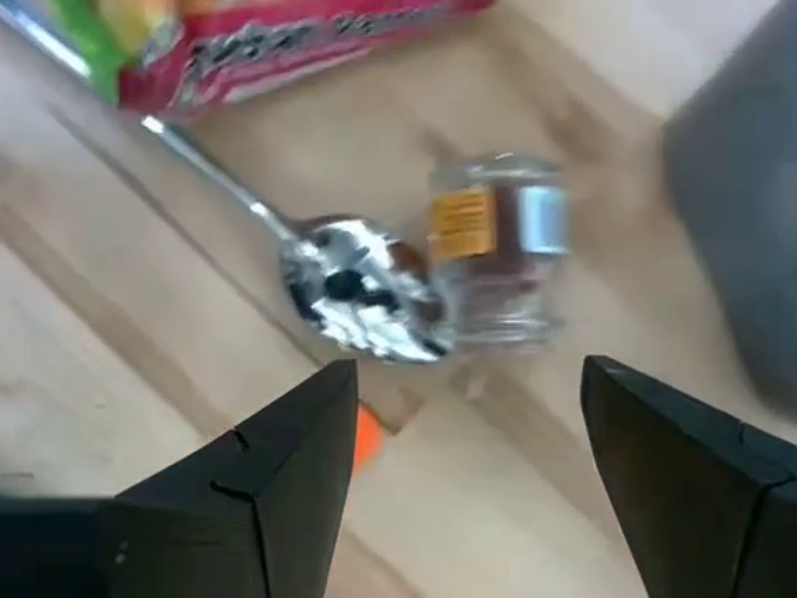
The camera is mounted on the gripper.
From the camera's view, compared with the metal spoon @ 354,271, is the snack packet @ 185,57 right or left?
left
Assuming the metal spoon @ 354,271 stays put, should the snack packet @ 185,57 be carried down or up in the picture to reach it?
down
